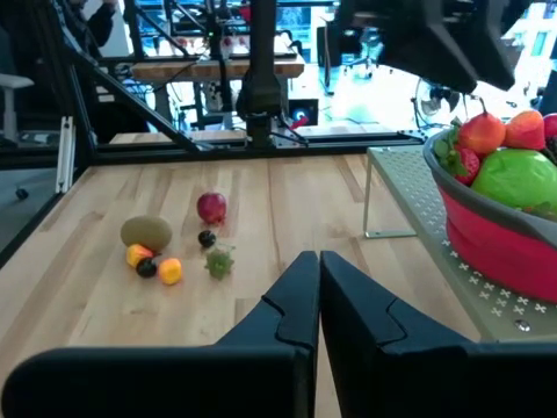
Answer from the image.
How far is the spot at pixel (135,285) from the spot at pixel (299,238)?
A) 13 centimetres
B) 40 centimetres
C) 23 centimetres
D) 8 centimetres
C
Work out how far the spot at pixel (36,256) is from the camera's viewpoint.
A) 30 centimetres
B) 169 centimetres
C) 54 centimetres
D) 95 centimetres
C
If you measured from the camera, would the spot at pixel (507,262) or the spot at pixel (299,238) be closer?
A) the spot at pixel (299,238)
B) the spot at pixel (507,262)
B
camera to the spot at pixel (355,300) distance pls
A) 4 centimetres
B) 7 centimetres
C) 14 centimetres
B
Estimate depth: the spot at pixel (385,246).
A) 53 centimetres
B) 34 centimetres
A
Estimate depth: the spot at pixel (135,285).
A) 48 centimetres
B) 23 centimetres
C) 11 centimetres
A
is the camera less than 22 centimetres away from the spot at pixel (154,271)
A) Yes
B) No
B
